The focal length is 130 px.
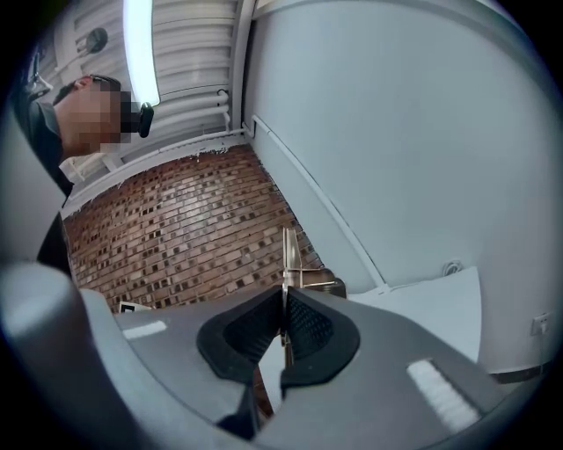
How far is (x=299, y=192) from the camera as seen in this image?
2.912 feet

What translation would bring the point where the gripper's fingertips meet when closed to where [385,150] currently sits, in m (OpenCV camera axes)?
(0.343, -0.285, 0.243)

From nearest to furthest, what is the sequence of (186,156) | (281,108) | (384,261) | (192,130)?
1. (384,261)
2. (281,108)
3. (186,156)
4. (192,130)

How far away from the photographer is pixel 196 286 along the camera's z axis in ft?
2.221

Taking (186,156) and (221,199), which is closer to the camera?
(221,199)

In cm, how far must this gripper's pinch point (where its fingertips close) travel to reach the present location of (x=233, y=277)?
78.5

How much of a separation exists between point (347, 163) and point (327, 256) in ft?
1.914

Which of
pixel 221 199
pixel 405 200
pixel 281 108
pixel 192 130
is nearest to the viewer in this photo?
pixel 405 200

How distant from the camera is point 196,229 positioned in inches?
32.98

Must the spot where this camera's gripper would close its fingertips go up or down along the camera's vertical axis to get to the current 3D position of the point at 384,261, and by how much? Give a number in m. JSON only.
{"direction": "down", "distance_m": 0.124}

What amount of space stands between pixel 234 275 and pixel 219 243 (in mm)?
235

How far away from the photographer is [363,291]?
0.617m

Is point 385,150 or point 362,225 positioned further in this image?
point 362,225

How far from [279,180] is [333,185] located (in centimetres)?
58.1

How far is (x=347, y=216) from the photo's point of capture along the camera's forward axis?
605mm

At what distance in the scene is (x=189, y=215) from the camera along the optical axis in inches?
34.21

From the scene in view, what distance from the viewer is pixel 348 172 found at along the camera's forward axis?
515 millimetres

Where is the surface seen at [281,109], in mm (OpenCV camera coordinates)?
(-19, -725, 719)

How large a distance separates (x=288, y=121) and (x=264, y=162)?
571mm

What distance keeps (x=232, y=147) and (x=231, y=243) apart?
1.102 meters

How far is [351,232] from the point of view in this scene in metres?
0.597

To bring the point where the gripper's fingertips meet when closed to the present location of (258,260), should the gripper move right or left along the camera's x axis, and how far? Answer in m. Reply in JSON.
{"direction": "left", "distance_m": 0.168}

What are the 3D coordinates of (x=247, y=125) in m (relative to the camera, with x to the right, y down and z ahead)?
(-0.422, -1.084, 1.296)

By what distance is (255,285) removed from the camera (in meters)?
0.769

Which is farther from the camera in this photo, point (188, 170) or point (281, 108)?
point (188, 170)

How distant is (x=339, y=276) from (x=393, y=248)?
45.1 centimetres

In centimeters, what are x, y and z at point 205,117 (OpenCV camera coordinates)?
(-96.4, -125.4, 123.1)
